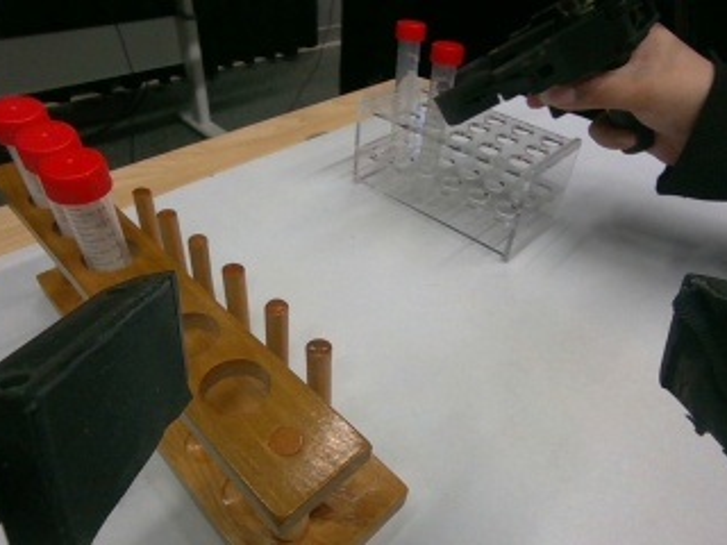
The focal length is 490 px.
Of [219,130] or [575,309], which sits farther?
[219,130]

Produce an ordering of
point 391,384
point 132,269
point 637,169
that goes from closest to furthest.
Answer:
point 132,269, point 391,384, point 637,169

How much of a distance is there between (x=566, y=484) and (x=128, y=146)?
181.3cm

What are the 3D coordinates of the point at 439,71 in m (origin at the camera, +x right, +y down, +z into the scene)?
(0.052, -0.136, 0.332)

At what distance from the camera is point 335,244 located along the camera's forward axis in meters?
0.363

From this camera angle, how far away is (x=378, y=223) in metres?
0.386

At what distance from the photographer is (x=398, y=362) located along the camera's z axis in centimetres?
28.2

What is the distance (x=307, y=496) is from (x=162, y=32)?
1803mm

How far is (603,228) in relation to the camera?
40.0 cm

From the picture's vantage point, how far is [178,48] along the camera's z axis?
65.74 inches

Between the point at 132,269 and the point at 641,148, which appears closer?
the point at 132,269

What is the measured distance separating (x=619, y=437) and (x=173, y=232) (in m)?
0.253

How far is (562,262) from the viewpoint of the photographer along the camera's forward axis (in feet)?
1.188

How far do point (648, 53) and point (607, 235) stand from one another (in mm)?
148

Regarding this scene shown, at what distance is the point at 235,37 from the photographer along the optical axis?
7.401 ft

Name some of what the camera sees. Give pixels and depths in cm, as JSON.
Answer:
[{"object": "wooden rack", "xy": [237, 384], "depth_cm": 16.9}]

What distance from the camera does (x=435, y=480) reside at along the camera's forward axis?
229mm

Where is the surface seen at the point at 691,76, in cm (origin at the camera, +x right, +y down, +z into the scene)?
(20.0, -12.0, 29.3)
